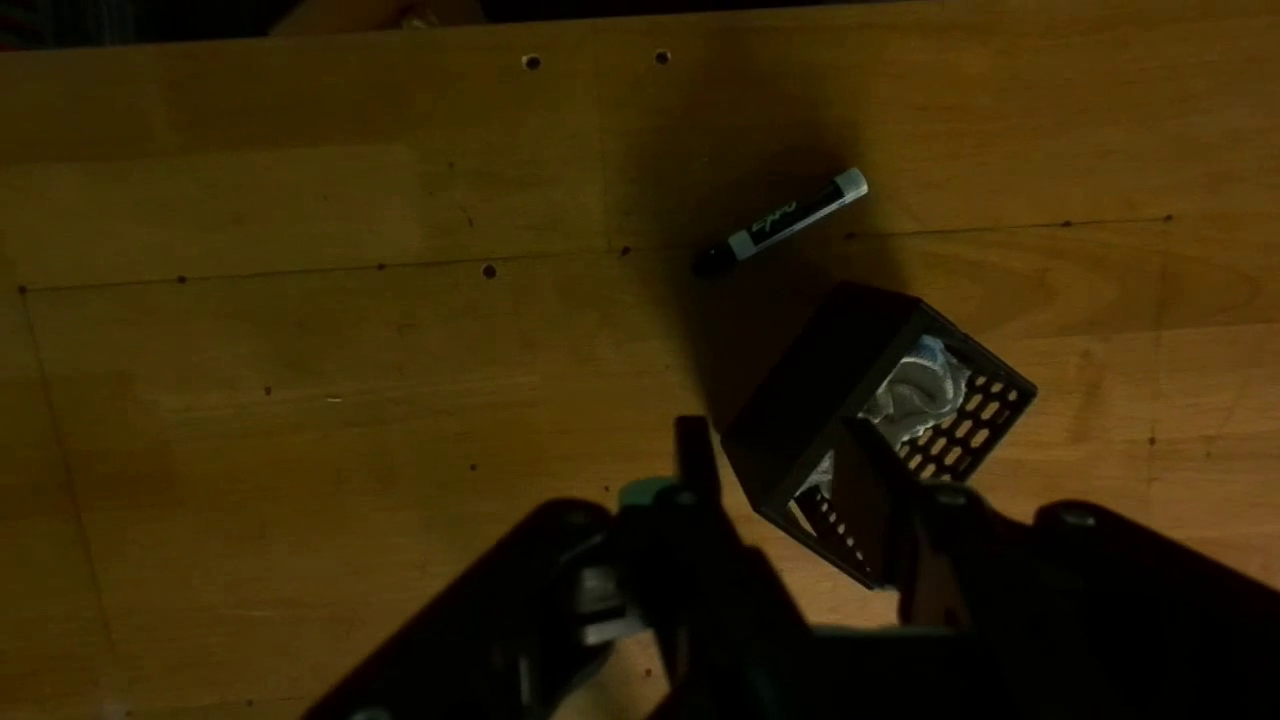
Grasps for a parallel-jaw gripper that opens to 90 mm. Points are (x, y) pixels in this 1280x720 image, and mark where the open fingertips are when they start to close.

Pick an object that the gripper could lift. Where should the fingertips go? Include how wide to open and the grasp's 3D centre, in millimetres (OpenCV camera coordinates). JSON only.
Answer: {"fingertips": [[846, 419], [911, 273]], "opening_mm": 89, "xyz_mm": [132, -9, 411]}

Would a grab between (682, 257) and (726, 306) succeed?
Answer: No

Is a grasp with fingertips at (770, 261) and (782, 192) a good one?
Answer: Yes

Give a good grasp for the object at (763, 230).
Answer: [[760, 199], [787, 251]]

